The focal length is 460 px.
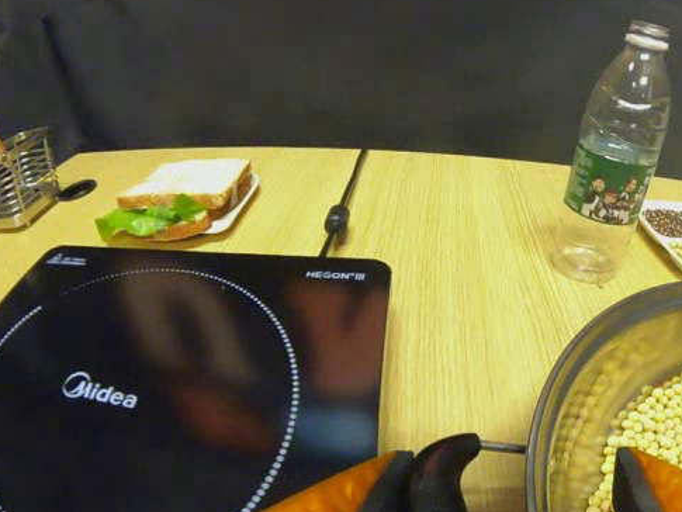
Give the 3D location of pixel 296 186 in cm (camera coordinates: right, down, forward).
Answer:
(-4.8, -7.7, 44.6)

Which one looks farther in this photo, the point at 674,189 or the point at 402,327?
the point at 674,189

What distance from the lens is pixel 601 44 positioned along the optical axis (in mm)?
459

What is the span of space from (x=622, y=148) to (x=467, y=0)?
0.39 metres

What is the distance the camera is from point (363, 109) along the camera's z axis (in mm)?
588

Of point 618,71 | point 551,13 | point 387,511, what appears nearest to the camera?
point 387,511

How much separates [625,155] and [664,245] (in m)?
0.14

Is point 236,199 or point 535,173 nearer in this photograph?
point 236,199

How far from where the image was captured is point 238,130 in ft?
2.10

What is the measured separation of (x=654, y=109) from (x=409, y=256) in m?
0.20

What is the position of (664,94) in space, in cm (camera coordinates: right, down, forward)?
(17.5, -11.1, 19.3)

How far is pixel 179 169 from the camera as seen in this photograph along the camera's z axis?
0.43 metres

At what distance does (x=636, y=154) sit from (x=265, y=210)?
1.003ft

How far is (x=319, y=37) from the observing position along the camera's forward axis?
21.22 inches

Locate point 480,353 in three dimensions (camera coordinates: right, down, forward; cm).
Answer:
(7.5, 6.3, 23.7)

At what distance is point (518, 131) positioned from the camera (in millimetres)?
560

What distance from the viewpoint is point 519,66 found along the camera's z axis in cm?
50.7

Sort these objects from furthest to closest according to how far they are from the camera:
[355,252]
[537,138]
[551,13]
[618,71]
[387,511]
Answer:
[537,138]
[551,13]
[355,252]
[618,71]
[387,511]

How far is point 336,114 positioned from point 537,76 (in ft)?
0.91

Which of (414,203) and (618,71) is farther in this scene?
(414,203)

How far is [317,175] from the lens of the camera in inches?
18.52

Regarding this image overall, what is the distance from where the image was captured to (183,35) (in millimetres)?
574

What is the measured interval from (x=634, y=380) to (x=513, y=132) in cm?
49.0
